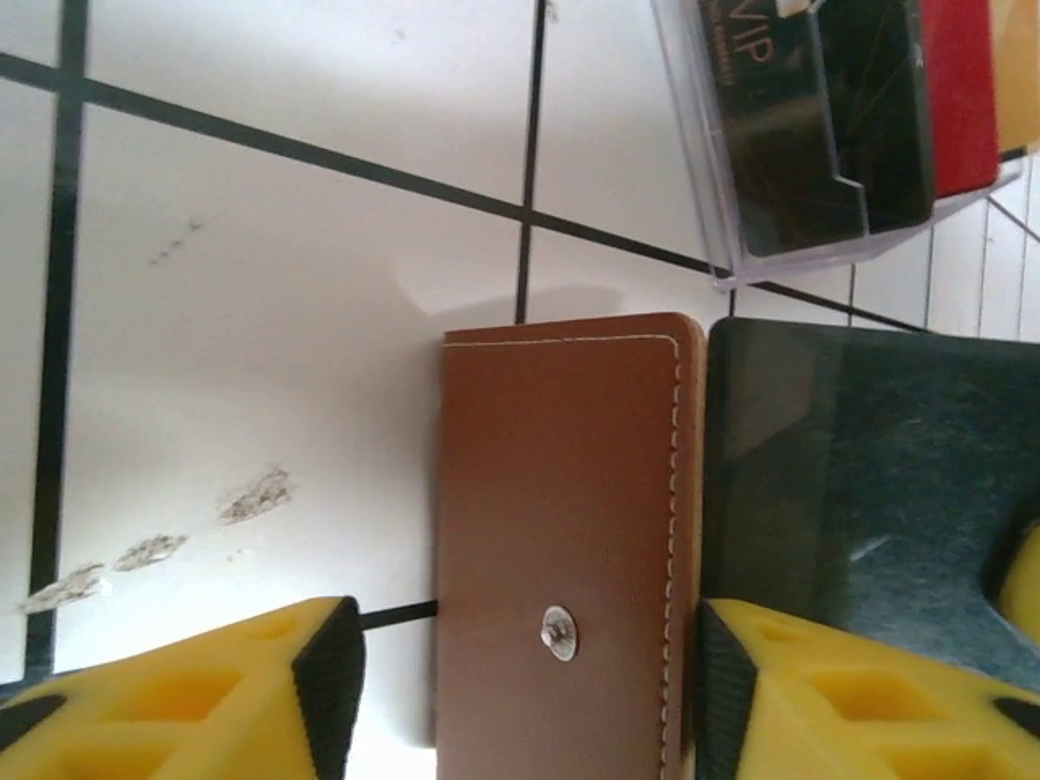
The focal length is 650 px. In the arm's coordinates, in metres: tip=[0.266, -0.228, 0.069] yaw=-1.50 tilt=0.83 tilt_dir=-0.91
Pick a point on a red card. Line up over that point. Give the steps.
Red card: pixel (959, 44)
Where the gripper would land: (336, 543)
Offset right in the image ≈ 0.180 m
Offset up in the image ≈ 0.141 m
Image right, in the arm's axes = (cos(yaw), sin(yaw)) = (cos(-1.50), sin(-1.50)) = (0.071, -0.997)
Image up, in the arm's axes = (-sin(yaw), cos(yaw)) = (0.997, 0.071)
Move = offset right · image right + offset up · image up = 0.180 · (0.071, -0.997) + 0.141 · (0.997, 0.071) = (0.153, -0.169) m
Target = tip + move = (0.266, -0.228) + (0.153, -0.169) = (0.419, -0.397) m
Length of the move = √(0.153² + (-0.169)²) = 0.228 m
Lined up already (within 0.02 m)? 0.228 ≥ 0.02, so no
